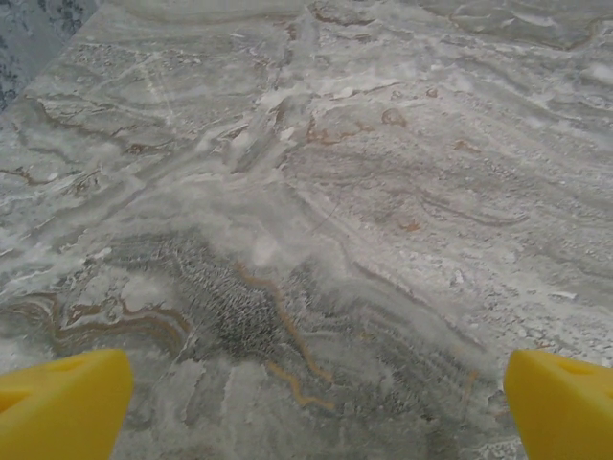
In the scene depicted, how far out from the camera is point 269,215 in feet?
0.582

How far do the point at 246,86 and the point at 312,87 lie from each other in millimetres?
42

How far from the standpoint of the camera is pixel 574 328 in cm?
14.3

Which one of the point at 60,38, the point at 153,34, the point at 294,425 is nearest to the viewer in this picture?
the point at 294,425

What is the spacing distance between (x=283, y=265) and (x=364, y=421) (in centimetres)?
6.8

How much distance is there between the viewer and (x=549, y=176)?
0.609 feet

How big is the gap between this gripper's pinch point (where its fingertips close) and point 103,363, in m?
0.049

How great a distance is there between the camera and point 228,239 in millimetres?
171

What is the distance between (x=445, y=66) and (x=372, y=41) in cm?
5.5

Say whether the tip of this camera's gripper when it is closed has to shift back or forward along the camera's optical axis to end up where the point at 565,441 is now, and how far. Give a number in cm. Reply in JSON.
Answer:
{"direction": "back", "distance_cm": 2.1}

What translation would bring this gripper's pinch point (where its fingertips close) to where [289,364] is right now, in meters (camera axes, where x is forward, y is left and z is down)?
(0.046, 0.009, 0.014)

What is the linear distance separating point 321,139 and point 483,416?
0.485 feet

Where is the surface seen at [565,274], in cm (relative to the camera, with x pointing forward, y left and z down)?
(15.5, -10.6, 1.8)

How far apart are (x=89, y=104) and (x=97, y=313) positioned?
14.5 centimetres

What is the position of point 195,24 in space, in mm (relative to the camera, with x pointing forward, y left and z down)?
(282, 87, -156)

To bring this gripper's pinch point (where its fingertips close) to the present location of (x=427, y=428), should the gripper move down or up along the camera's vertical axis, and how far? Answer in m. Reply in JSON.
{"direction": "down", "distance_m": 0.032}

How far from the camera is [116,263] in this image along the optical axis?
0.542 feet

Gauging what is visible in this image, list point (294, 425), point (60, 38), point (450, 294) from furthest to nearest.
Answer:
1. point (60, 38)
2. point (450, 294)
3. point (294, 425)

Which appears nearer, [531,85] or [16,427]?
[16,427]

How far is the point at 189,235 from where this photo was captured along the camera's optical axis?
17.2cm

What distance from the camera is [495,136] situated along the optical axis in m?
0.203

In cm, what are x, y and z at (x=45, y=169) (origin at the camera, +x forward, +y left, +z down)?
(20.0, 14.3, -3.3)

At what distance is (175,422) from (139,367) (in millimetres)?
26

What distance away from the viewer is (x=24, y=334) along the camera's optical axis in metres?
0.148

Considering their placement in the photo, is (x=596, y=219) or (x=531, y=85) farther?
(x=531, y=85)

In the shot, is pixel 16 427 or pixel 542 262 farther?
pixel 542 262

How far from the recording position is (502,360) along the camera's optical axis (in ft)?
0.449
